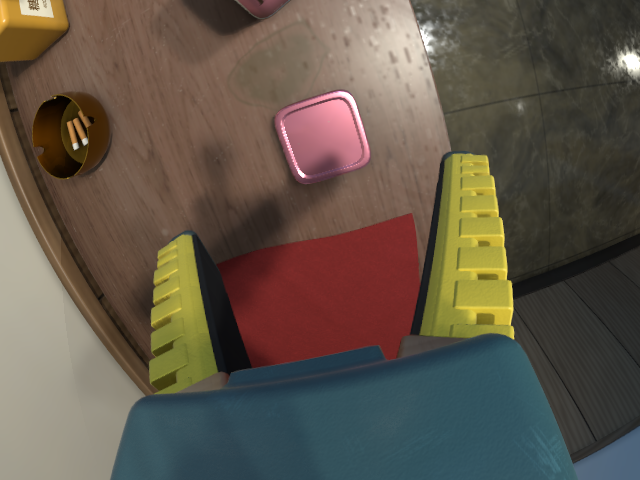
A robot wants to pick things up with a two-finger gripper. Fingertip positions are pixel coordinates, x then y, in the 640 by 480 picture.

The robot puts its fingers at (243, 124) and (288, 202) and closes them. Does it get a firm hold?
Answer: No

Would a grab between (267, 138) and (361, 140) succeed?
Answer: No

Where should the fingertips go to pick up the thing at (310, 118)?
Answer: [[278, 150], [369, 122]]

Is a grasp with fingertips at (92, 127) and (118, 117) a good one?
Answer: Yes

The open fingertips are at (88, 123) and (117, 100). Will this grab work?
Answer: Yes

